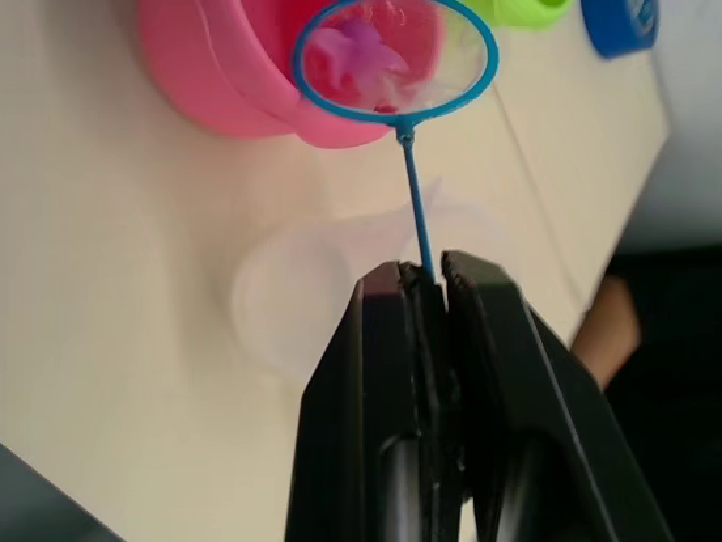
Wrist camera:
How much further from the camera does the spot at (x=543, y=15) appear to be than the spot at (x=25, y=441)? Give it in centimetres. Answer in JSON.
Answer:
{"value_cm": 12.7}
Is it the pink fish at (x=355, y=59) or the spot at (x=464, y=318) that's farther from the camera? Answer in JSON.
Answer:
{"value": "pink fish at (x=355, y=59)"}
How far is the spot at (x=233, y=211) to the pink fish at (x=355, y=59)? Give it in centimetres. Answer in JSON.
Answer:
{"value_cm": 10.0}
